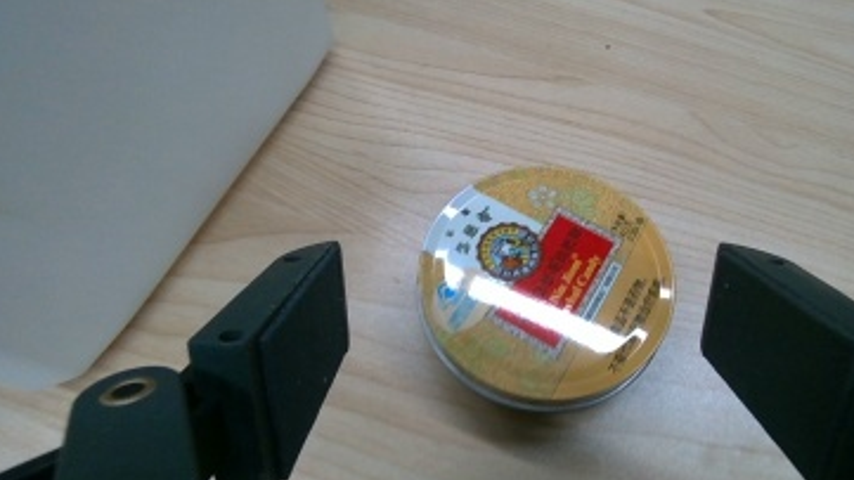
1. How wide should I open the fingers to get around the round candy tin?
I'd put it at 6.7 cm.
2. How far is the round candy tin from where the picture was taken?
It's 13.8 cm away.
